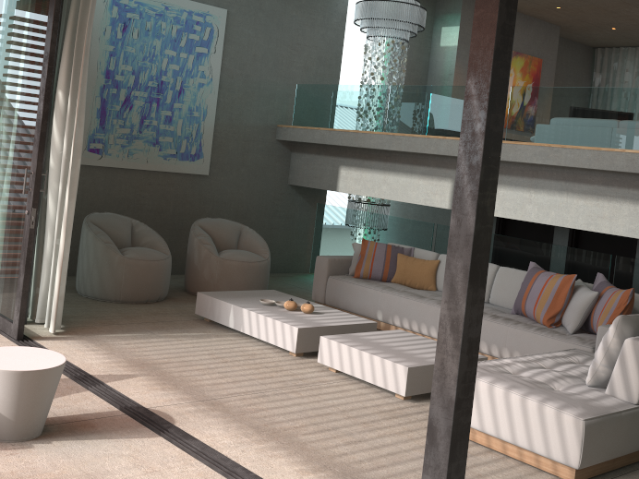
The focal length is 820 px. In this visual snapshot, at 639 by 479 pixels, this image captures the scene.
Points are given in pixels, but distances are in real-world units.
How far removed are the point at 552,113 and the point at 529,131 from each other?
0.30 m

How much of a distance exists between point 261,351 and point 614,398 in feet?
9.25

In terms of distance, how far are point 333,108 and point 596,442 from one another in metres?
6.35

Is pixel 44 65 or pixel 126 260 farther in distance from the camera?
pixel 126 260

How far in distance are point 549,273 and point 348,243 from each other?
3.95 m

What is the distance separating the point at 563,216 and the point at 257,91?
4331 mm

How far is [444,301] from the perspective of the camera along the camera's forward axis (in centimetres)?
334

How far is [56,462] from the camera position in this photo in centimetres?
409

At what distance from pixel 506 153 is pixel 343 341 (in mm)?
2877

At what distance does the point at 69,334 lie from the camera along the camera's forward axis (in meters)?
6.50

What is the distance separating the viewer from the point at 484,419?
4.92m

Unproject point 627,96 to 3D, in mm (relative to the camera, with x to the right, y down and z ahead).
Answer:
(2773, -1286, 7266)

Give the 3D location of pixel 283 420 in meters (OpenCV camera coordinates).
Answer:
(-0.21, 1.08, 5.06)

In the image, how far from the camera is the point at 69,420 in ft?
15.4

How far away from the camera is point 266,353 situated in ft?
21.7

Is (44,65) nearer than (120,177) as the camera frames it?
Yes

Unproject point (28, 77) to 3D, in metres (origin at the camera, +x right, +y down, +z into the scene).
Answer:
(-2.27, -1.25, 6.24)

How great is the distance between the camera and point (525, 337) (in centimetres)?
675

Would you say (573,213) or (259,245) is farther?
(259,245)

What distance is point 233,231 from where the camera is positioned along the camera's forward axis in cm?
921

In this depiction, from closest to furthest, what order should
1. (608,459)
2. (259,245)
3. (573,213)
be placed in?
(608,459)
(573,213)
(259,245)

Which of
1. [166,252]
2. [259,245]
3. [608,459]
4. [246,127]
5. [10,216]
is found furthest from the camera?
[246,127]

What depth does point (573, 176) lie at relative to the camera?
7.76 m
